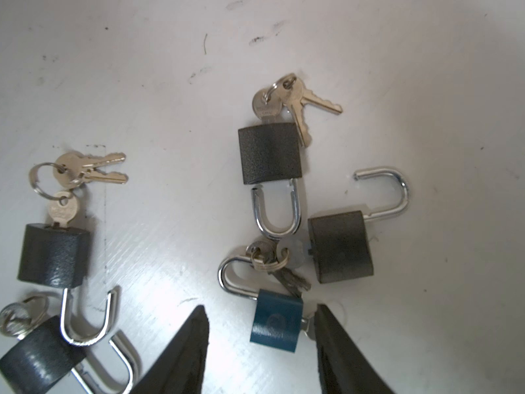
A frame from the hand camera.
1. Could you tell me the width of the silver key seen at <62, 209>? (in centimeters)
1.6 cm
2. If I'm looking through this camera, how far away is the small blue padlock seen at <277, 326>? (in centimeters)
11.6 cm
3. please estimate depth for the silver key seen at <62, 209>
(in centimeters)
12.4 cm
